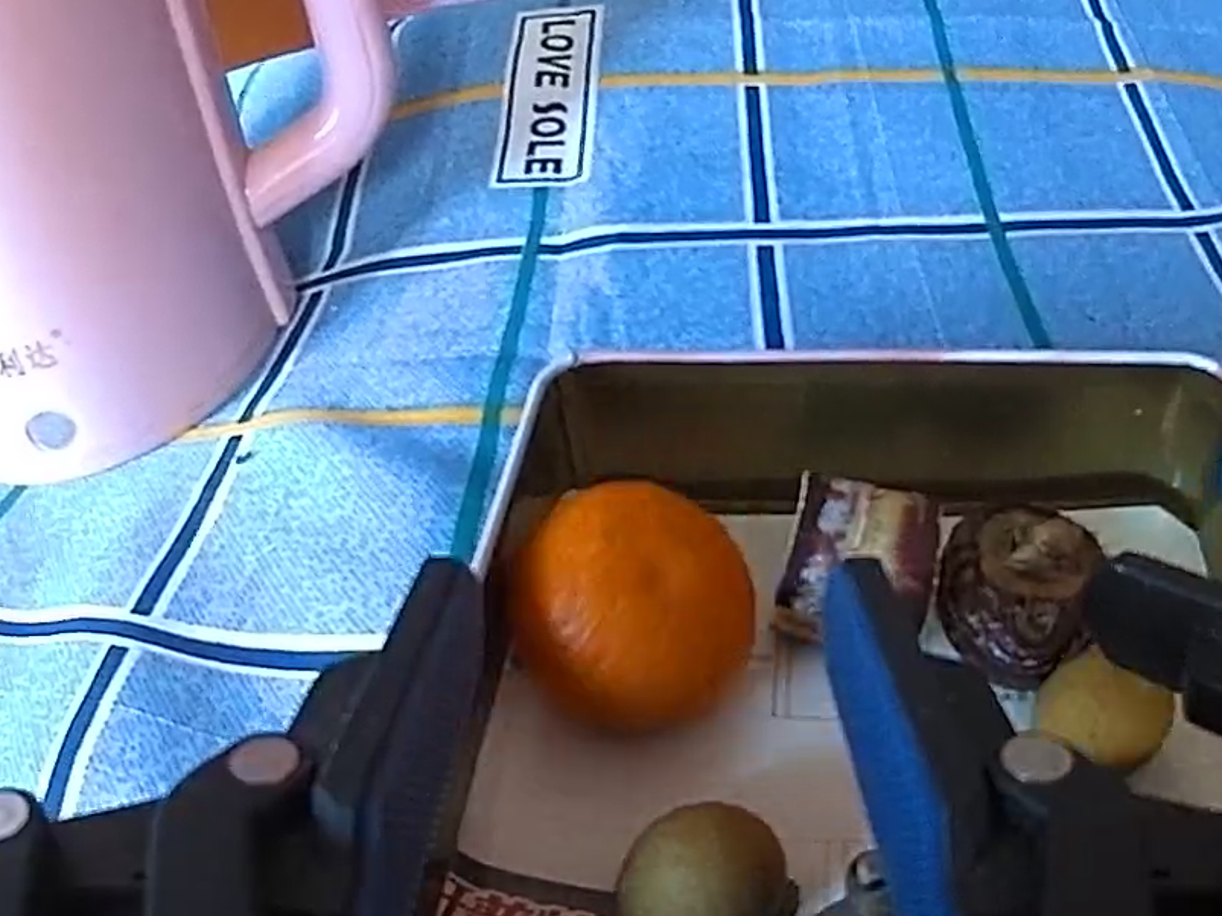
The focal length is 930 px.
Poking the big orange @ (627, 594) so it drifts toward the pink kettle @ (52, 189): right or left side, as the camera sees it?
(A) right
(B) left
(A)
To make the big orange @ (627, 594) bump the pink kettle @ (52, 189) by a sideways shove, should the shove go rightward or leftward, as the camera sees it?
(A) rightward
(B) leftward
(B)
In a top-to-bottom list of what's in the photo, would the pink kettle @ (52, 189) be placed after the big orange @ (627, 594)?
(A) yes
(B) no
(B)
